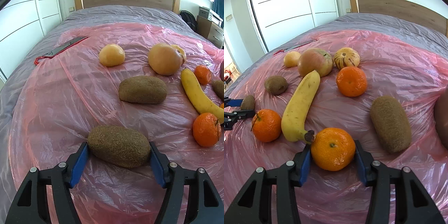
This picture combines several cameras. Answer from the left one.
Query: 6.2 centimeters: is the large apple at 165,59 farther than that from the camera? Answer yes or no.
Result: Yes
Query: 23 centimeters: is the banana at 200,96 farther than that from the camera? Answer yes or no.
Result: No
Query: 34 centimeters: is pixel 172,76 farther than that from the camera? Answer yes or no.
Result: No
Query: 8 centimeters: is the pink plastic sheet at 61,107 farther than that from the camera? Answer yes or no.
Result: Yes
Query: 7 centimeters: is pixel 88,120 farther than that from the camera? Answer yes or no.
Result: Yes
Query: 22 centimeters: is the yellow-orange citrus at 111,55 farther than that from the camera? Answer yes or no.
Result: No
